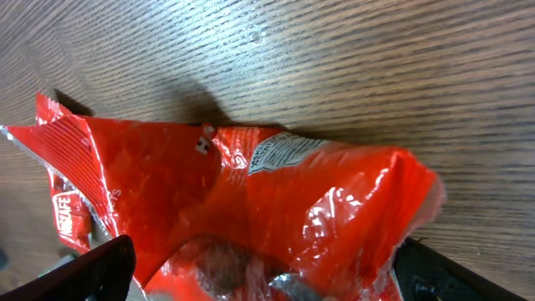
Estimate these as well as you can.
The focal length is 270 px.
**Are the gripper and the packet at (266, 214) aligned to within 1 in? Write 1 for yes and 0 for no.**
1

